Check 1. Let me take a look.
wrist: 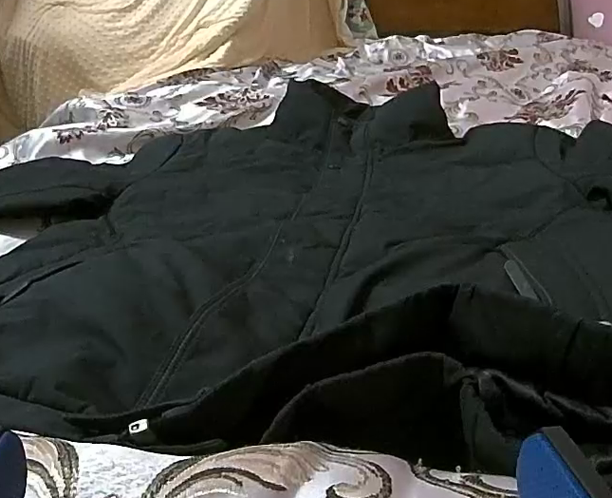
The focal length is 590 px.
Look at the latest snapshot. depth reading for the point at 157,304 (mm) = 326
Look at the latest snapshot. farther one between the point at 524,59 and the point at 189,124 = point at 524,59
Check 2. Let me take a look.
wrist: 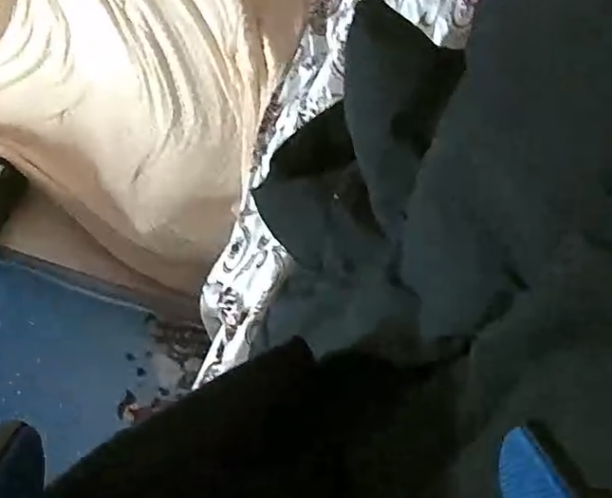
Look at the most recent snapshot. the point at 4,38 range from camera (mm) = 1586
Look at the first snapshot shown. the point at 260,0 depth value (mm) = 1573
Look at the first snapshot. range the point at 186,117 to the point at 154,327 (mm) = 781
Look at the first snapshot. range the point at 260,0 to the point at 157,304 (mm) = 1452
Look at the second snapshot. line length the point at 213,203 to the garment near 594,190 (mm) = 1260
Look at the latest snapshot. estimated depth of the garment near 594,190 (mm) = 173
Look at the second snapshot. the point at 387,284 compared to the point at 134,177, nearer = point at 387,284
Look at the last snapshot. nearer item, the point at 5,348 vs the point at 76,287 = point at 5,348
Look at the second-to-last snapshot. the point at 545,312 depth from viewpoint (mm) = 204
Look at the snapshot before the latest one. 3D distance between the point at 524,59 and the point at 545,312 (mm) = 1258
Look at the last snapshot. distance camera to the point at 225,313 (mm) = 805
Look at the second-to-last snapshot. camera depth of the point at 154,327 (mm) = 304
